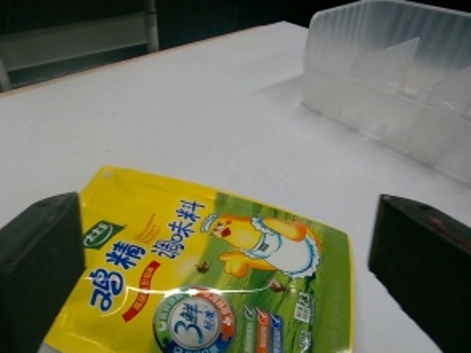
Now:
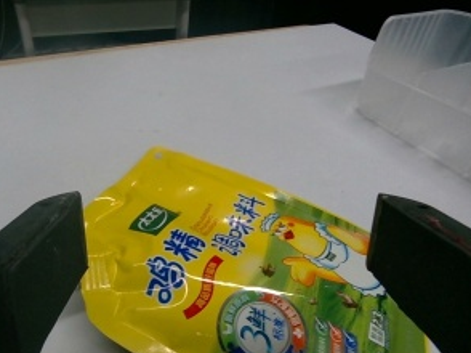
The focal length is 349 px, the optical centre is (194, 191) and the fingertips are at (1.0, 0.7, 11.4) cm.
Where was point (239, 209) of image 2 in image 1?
[181, 214]
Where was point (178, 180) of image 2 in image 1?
[125, 195]
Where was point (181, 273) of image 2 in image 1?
[121, 281]
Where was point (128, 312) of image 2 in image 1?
[74, 323]
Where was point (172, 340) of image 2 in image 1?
[113, 343]
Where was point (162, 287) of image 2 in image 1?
[104, 296]
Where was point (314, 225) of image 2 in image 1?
[251, 220]
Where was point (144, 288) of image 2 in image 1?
[88, 299]
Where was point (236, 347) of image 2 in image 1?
[170, 341]
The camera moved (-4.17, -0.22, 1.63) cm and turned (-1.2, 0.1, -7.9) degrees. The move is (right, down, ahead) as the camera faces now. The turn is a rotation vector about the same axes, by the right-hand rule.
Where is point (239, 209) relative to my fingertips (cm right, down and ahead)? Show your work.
In image 1: (181, 214)
Lens distortion: small
Corrected for the turn = (181, 214) rotated by (1.2, -0.1, 7.9) degrees = (178, 205)
Disparity in x = 178 − 239 = -61 px
Pixels from centre = 178 − 194 = -16 px
Depth = (focal length × move right − pixels from centre × move ahead) / disparity = (349 × (-4.17) − (-16) × 1.63) / (-61) = (-1455.33 − (-26.08)) / (-61) = -1429.25 / (-61) = 23.4 cm
Right of the camera = (x − centre x) × depth / focal length = (239 − 194) × 23.4 / 349 = 3.0 cm
Down from the camera = (y − centre y) × depth / focal length = (209 − 191) × 23.4 / 349 = 1.2 cm
Offset = (right, down, depth) − fingertips = (3.0, 1.2, 23.4) − (1.0, 0.7, 11.4) = (2.0, 0.5, 12.0) cm
Between the fingers? no
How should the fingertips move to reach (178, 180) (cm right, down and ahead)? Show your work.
In image 1: (125, 195)
Lens distortion: small
Corrected for the turn = (125, 195) rotated by (1.2, -0.1, 7.9) degrees = (125, 178)
Disparity in x = 125 − 178 = -53 px
Pixels from centre = 125 − 194 = -69 px
Depth = (focal length × move right − pixels from centre × move ahead) / disparity = (349 × (-4.17) − (-69) × 1.63) / (-53) = (-1455.33 − (-112.47)) / (-53) = -1342.86 / (-53) = 25.3 cm
Right of the camera = (x − centre x) × depth / focal length = (178 − 194) × 25.3 / 349 = -1.2 cm
Down from the camera = (y − centre y) × depth / focal length = (180 − 191) × 25.3 / 349 = -0.8 cm
Offset = (right, down, depth) − fingertips = (-1.2, -0.8, 25.3) − (1.0, 0.7, 11.4) = (-2.2, -1.5, 13.9) cm
Between the fingers? no
